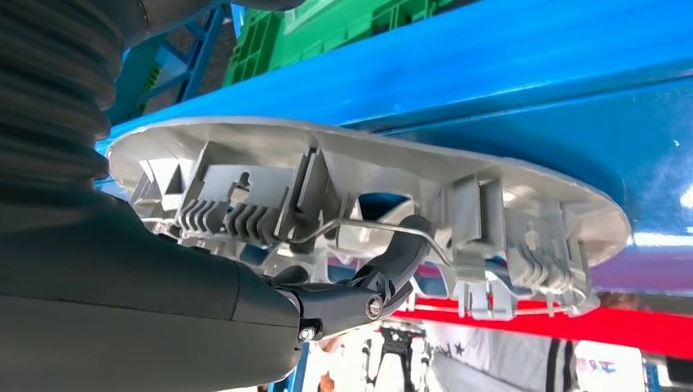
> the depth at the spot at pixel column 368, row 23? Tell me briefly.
The distance from the camera to the spot at pixel column 368, row 23 is 30.9 cm.
